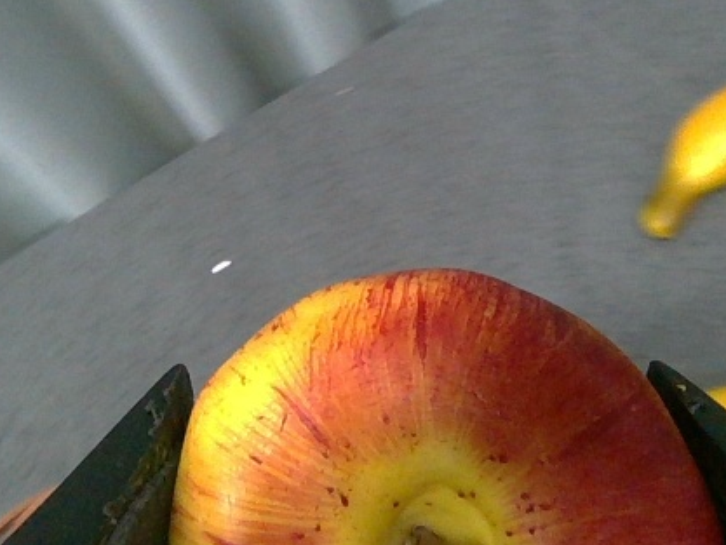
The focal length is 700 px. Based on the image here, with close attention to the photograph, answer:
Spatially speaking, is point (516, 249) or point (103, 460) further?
point (516, 249)

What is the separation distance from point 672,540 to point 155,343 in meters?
0.319

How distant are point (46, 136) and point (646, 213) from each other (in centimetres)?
33.0

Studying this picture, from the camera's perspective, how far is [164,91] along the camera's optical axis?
0.423 m

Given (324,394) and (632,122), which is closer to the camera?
(324,394)

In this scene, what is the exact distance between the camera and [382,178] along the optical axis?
378 mm

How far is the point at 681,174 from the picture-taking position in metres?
0.299

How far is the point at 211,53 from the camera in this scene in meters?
0.417

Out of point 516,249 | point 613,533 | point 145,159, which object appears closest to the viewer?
point 613,533

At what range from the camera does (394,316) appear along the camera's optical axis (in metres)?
0.082

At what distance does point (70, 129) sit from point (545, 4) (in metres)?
0.300

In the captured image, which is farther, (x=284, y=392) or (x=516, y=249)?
(x=516, y=249)

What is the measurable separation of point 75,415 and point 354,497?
31.3cm

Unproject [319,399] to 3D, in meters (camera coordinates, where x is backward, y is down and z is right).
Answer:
(-0.079, 0.014, -0.005)

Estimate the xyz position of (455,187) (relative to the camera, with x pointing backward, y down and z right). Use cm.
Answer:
(-35.8, -4.4, 4.7)

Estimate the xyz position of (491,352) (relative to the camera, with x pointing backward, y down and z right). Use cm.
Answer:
(-8.0, 0.9, 1.4)

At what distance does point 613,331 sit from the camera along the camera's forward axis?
29.2 centimetres

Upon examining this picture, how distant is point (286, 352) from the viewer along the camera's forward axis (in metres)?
0.083

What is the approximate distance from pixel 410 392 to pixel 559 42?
0.365 meters

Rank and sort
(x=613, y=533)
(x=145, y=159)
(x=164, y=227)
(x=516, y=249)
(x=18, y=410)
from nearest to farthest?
(x=613, y=533) → (x=516, y=249) → (x=18, y=410) → (x=164, y=227) → (x=145, y=159)

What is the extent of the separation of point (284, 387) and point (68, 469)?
29.7 cm

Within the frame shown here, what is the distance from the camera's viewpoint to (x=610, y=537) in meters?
0.073

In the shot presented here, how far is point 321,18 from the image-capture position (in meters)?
0.423
